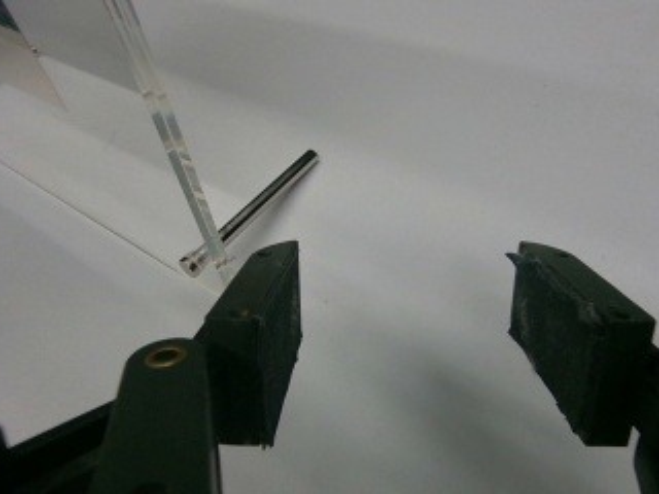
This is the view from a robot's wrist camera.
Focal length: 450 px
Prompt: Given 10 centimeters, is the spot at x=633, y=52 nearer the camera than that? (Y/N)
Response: N.

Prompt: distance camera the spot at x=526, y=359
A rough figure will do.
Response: 13 centimeters.

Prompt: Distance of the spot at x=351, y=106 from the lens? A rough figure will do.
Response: 20 centimeters.

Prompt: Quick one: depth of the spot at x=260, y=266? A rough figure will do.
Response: 9 centimeters.

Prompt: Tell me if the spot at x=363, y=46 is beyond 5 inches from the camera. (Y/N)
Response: Y.

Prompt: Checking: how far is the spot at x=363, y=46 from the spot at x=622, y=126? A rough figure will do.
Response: 13 centimeters.

